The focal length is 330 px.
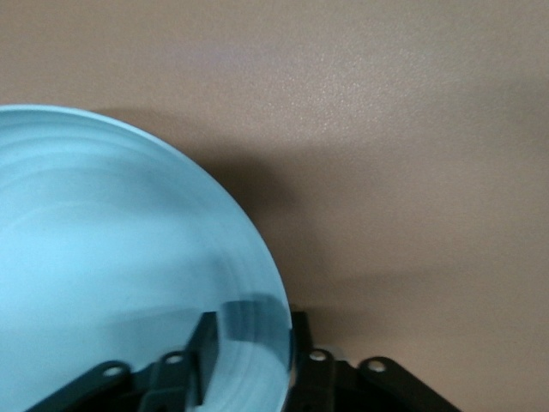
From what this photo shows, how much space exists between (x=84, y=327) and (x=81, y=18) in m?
0.137

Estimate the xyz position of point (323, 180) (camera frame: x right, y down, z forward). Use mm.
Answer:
(20, -11, 141)

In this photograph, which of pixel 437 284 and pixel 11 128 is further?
pixel 437 284

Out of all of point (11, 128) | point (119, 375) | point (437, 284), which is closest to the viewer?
point (119, 375)

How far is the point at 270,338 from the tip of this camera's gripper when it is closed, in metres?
0.014

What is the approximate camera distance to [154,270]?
0.512 ft

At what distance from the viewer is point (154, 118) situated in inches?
5.38

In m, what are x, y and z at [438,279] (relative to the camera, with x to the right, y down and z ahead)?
(0.073, 0.033, 0.149)

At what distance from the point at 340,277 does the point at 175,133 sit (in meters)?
0.096

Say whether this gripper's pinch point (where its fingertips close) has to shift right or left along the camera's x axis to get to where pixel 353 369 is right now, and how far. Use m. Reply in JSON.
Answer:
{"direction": "right", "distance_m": 0.038}

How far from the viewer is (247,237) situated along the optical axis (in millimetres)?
146

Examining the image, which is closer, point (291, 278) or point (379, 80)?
point (379, 80)

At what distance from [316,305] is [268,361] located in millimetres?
34

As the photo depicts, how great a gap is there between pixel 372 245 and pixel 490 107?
0.073 m

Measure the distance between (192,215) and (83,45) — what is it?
0.264 feet

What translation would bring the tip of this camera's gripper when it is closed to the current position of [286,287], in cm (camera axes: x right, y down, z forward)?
(1.6, -2.2, -1.0)

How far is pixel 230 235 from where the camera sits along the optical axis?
148 mm

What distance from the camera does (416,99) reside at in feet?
0.435

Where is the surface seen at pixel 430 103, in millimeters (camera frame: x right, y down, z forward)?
(62, -42, 133)

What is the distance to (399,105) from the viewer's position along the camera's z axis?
0.133 m

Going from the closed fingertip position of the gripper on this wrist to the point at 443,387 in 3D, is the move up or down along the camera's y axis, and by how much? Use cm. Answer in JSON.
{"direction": "down", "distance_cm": 2.9}

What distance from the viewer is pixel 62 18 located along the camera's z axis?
0.421ft

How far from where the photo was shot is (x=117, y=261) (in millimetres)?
155

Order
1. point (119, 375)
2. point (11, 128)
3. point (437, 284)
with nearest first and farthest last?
point (119, 375) → point (11, 128) → point (437, 284)

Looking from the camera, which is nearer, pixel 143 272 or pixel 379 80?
pixel 379 80

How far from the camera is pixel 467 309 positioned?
15.2 cm
